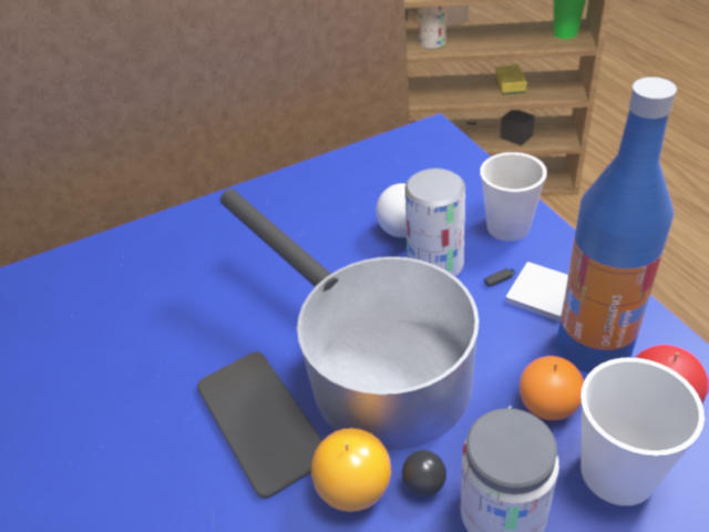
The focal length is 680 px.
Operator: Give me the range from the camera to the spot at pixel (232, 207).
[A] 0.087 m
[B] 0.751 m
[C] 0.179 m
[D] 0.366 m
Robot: B
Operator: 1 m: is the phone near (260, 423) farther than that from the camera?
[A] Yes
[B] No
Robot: B
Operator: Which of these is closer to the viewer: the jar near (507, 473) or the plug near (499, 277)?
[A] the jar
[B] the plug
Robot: A
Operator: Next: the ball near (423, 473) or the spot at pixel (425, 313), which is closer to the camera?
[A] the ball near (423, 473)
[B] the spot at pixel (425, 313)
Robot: A
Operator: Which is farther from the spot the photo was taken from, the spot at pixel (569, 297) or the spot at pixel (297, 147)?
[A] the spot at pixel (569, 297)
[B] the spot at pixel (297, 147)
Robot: B
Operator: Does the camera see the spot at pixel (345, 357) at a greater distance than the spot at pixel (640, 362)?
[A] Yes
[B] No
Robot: A
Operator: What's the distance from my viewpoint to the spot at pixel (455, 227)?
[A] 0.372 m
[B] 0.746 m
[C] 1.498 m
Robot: B
